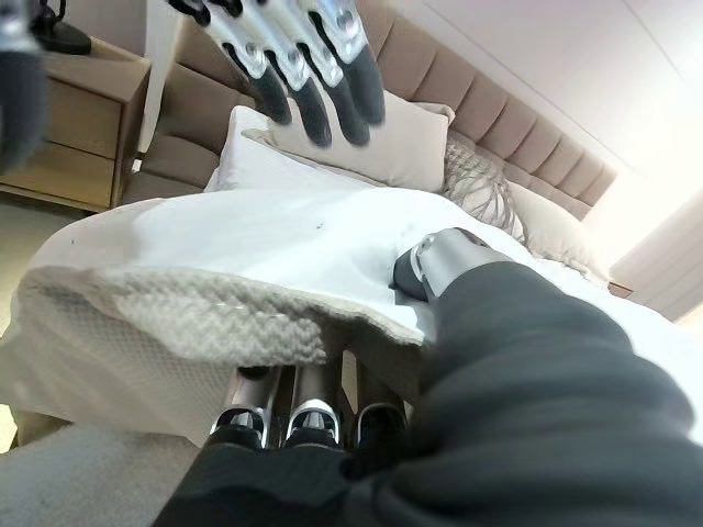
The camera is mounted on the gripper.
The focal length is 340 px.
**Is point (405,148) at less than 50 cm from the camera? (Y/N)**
N

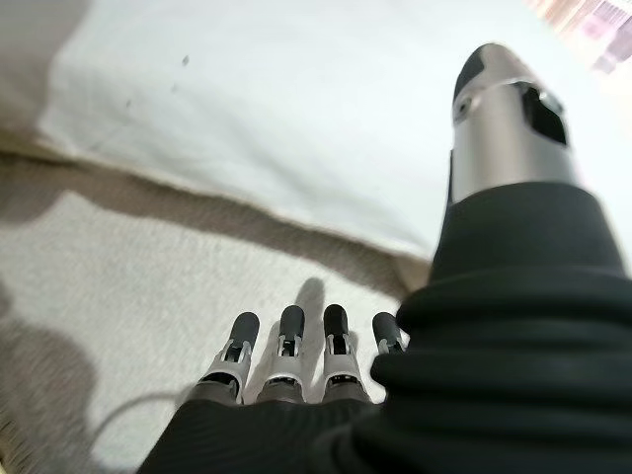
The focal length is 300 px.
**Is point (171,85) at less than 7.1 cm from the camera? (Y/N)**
N

